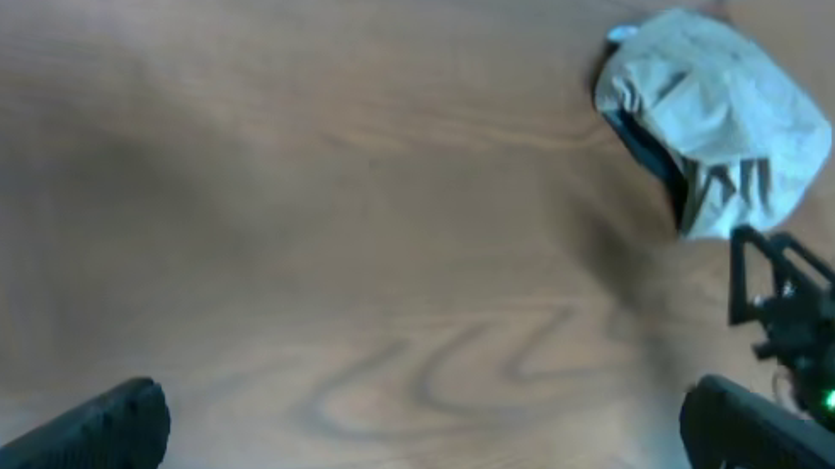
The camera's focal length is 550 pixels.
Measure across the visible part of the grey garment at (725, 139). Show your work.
Physical size ~ 30.2 cm
Edges: (640, 29), (785, 217)
Size in pixels = sqrt((785 - 640)**2 + (217 - 29)**2) = 237 px
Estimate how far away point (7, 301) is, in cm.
34.1
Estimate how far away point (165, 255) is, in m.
0.395
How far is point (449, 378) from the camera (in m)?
0.467
